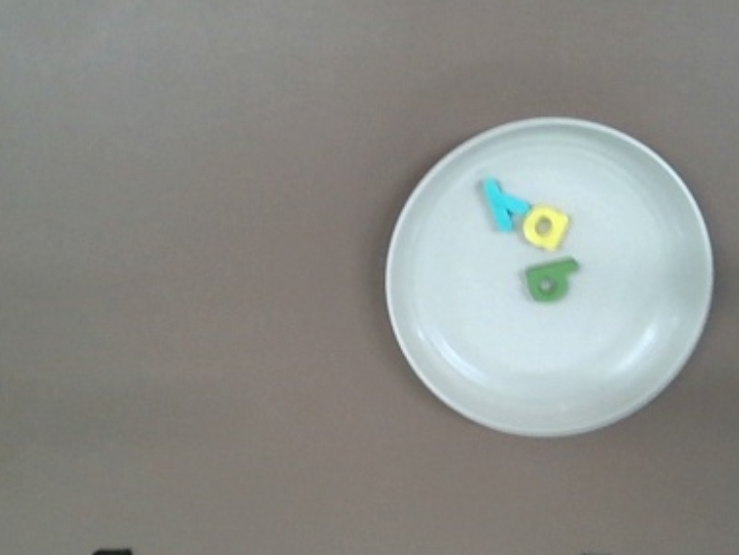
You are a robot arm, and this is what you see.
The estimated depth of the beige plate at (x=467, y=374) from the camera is 488 mm.
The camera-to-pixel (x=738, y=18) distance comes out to 431 mm.
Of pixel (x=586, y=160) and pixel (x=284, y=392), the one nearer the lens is pixel (x=586, y=160).
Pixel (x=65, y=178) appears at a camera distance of 500 mm.
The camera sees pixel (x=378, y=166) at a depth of 475 mm.
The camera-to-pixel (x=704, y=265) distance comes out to 443 mm.
